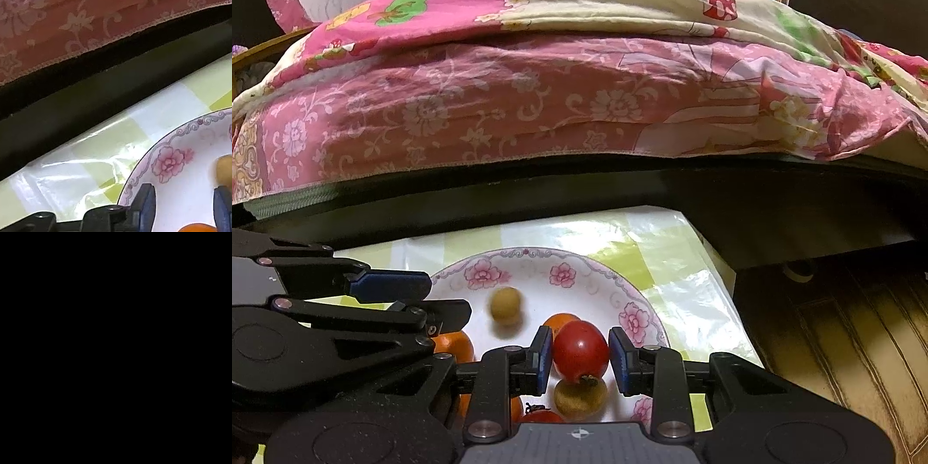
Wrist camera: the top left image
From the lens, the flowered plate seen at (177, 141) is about 21.2 centimetres away.
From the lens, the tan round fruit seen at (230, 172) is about 19.9 centimetres away.
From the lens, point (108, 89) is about 25.9 centimetres away.
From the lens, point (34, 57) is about 22.9 centimetres away.
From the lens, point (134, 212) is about 11.7 centimetres away.
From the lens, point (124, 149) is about 24.8 centimetres away.
